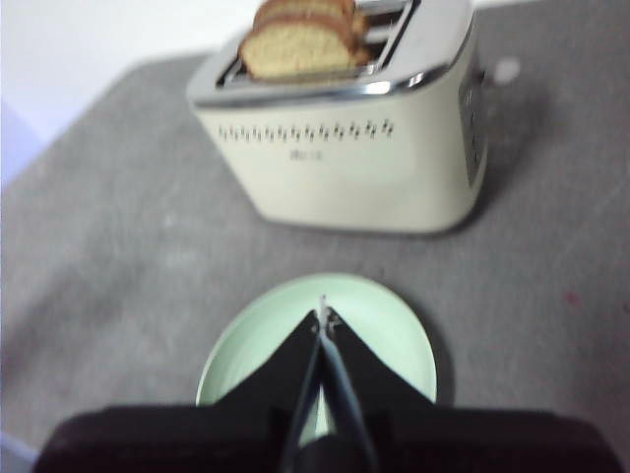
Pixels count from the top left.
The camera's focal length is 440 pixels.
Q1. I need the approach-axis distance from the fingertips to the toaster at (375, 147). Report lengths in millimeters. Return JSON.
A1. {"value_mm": 235}

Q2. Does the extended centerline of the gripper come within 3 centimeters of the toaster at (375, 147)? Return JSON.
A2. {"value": false}

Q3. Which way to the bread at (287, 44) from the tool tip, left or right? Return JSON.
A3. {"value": "left"}

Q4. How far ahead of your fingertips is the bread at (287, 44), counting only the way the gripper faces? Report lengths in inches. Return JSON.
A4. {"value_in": 10.8}

